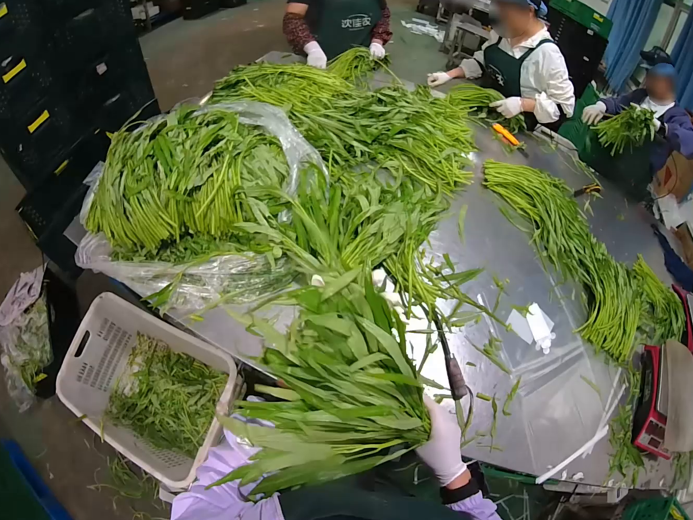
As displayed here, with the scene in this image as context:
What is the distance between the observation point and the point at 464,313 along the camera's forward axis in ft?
2.29

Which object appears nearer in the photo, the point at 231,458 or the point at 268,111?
the point at 231,458

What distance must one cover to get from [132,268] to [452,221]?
2.721ft

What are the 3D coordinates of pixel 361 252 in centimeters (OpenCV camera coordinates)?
(3.2, -1.5, 67.0)

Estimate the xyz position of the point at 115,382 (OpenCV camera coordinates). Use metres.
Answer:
(-0.909, 0.492, 0.953)

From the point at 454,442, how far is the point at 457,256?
1.602 ft

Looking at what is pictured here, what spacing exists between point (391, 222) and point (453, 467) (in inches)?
21.45

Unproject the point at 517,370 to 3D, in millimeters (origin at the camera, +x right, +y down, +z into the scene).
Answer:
(398, 253, 632)

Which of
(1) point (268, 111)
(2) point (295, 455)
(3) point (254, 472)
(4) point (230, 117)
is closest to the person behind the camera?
(3) point (254, 472)

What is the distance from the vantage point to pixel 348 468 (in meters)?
0.32

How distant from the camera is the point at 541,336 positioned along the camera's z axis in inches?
27.03

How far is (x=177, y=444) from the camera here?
85.8cm

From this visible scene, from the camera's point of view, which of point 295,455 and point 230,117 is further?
point 230,117

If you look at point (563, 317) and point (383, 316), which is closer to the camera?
point (383, 316)

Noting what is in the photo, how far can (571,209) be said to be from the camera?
2.847ft

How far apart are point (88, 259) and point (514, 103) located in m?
1.58

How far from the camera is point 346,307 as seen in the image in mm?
366

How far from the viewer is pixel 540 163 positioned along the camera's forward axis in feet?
3.55

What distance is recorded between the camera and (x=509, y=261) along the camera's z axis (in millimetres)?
793

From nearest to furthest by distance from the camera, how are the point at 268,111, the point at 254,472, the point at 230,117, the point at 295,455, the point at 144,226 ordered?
1. the point at 254,472
2. the point at 295,455
3. the point at 144,226
4. the point at 230,117
5. the point at 268,111

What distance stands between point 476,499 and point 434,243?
59.9 cm

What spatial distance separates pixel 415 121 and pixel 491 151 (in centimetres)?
41.7

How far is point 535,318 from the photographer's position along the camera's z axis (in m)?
0.71
